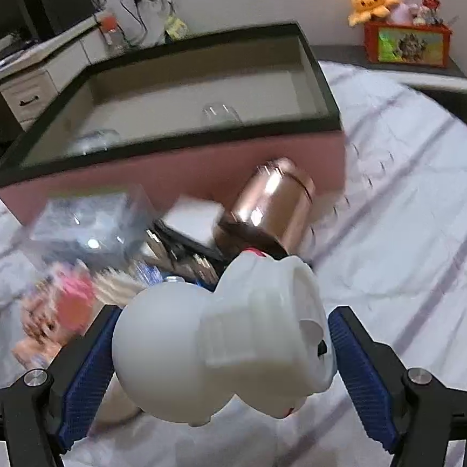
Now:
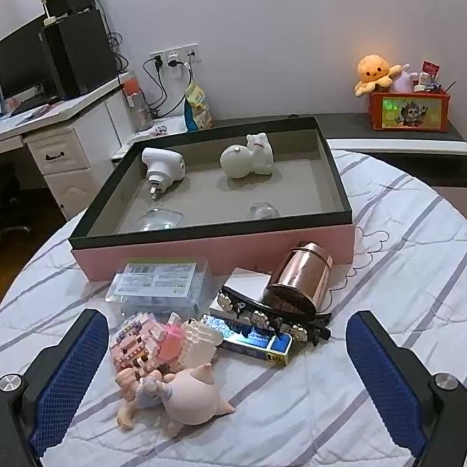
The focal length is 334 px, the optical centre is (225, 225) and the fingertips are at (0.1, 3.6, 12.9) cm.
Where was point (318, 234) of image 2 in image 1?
[295, 147]
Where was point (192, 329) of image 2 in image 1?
[104, 284]
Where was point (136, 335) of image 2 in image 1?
[45, 293]
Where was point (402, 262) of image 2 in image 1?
[411, 193]
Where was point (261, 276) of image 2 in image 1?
[210, 207]
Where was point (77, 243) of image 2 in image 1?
out of view
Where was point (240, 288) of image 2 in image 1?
[181, 224]
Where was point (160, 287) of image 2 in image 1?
[80, 227]
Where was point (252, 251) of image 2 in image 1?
[204, 173]
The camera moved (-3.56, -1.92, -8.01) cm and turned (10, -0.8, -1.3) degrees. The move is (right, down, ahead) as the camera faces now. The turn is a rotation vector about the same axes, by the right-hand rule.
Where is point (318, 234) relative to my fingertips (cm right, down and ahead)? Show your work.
Match in image 1: (295, 147)
Lens distortion: too large to triangulate
Depth by eye ≈ 28.0 cm
Right of the camera ≈ 8.1 cm
Down from the camera ≈ 0.8 cm
From the fingertips = (right, down, depth) − fingertips = (8.1, 0.8, 28.0) − (0.1, 3.6, 12.9) = (8.0, -2.8, 15.1) cm
Between the fingers? no
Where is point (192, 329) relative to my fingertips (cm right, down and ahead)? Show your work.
Match in image 1: (104, 284)
Lens distortion: small
With the camera's turn undone = (104, 284) rotated by (-10, 0.8, 1.3) degrees = (102, 343)
Disparity in x = 102 − 192 = -90 px
Pixels from centre = 102 − 225 = -123 px
Depth = (focal length × move right − pixels from centre × move ahead) ÷ disparity = (334 × (-3.56) − (-123) × (-8.01)) ÷ (-90) = (-1189.04 − 985.23) ÷ (-90) = -2174.27 ÷ (-90) = 24.2 cm
Right of the camera ≈ -2.5 cm
Down from the camera ≈ 7.8 cm
From the fingertips = (right, down, depth) − fingertips = (-2.5, 7.8, 24.2) − (0.1, 3.6, 12.9) = (-2.6, 4.2, 11.3) cm
Between the fingers? no
